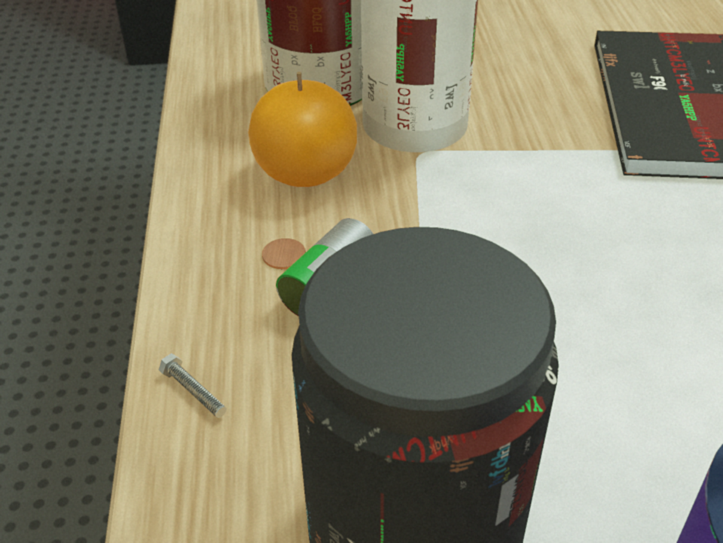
Range to the bolt seen at (190, 384)? (Unit: cm) 37.8 cm
Are the camera and the coin seen at (282, 253) separated by more than 24 cm? yep
Could you estimate how far the jar seen at (422, 389) is from the camera? (Unit: cm) 22.9 cm
Distance, the jar seen at (422, 389) to the bolt seen at (190, 384)? (Unit: cm) 17.5 cm
